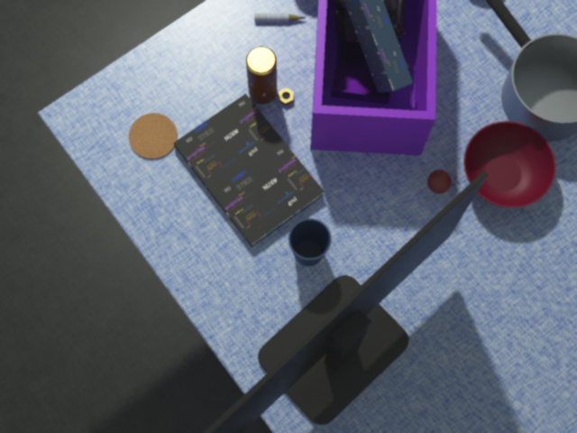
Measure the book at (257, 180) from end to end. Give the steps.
Real size ~ 23.7 cm
Endpoints: (210, 118), (288, 220)
Apparent size = sqrt((288 - 210)**2 + (220 - 118)**2) = 128 px
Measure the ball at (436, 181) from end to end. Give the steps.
Real size ~ 4.0 cm
Endpoints: (427, 181), (451, 181)
Apparent size = 451 - 427 = 24 px
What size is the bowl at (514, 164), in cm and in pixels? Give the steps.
Real size ~ 15.8 cm
Endpoints: (463, 164), (555, 164)
Apparent size = 555 - 463 = 92 px
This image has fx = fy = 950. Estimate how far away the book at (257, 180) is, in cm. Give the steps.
Depth = focal length * real size / apparent size = 950 * 23.7 / 128 = 175.9 cm
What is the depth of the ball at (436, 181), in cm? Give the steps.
Depth = focal length * real size / apparent size = 950 * 4.0 / 24 = 158.3 cm
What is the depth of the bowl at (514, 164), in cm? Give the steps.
Depth = focal length * real size / apparent size = 950 * 15.8 / 92 = 163.2 cm
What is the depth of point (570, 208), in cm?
168.3
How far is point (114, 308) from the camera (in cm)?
239.2
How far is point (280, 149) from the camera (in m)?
1.69
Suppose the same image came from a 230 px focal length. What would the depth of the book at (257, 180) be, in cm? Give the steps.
Depth = focal length * real size / apparent size = 230 * 23.7 / 128 = 42.6 cm
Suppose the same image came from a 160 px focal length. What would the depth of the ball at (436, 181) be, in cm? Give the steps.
Depth = focal length * real size / apparent size = 160 * 4.0 / 24 = 26.7 cm
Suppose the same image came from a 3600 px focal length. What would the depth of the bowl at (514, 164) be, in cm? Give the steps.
Depth = focal length * real size / apparent size = 3600 * 15.8 / 92 = 618.3 cm
